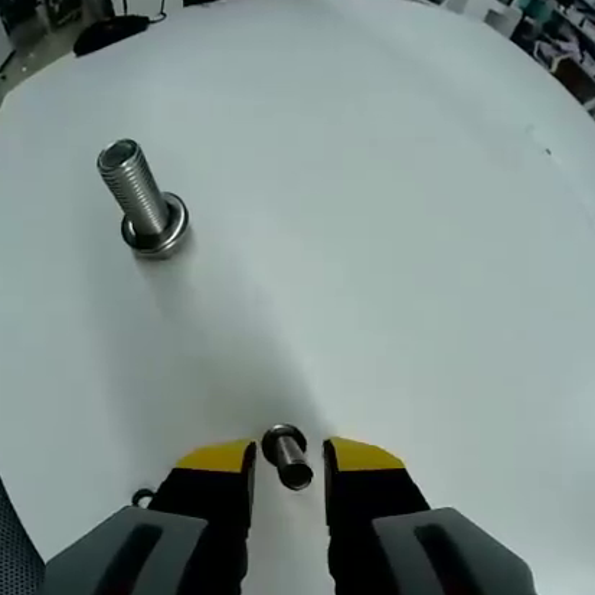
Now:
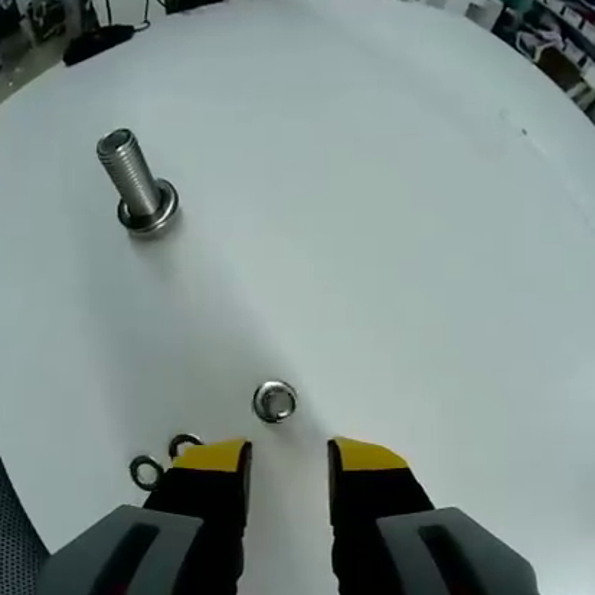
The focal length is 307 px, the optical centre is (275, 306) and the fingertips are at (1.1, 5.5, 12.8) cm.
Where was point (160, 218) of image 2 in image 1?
[169, 238]
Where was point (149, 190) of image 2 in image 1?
[156, 209]
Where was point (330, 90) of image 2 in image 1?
[352, 95]
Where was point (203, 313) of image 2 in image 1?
[214, 340]
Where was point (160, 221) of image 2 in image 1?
[169, 241]
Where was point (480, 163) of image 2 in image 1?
[499, 178]
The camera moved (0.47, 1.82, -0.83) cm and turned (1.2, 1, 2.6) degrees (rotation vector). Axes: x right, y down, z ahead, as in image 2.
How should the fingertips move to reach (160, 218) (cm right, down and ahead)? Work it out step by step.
In image 1: (169, 238)
Lens distortion: too large to triangulate
Depth by eye: about 15.1 cm
Right of the camera: about -6.1 cm
Down from the camera: about -4.7 cm
Offset = (right, down, depth) - fingertips = (-6.1, -4.7, 15.1) - (1.1, 5.5, 12.8) = (-7.2, -10.2, 2.3) cm
Is that point where the fingertips would close? no
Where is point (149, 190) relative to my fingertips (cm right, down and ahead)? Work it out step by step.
In image 1: (156, 209)
Lens distortion: too large to triangulate
Depth by eye: about 13.7 cm
Right of the camera: about -6.4 cm
Down from the camera: about -5.8 cm
Offset = (right, down, depth) - fingertips = (-6.4, -5.8, 13.7) - (1.1, 5.5, 12.8) = (-7.5, -11.3, 0.9) cm
Is that point where the fingertips would close? no
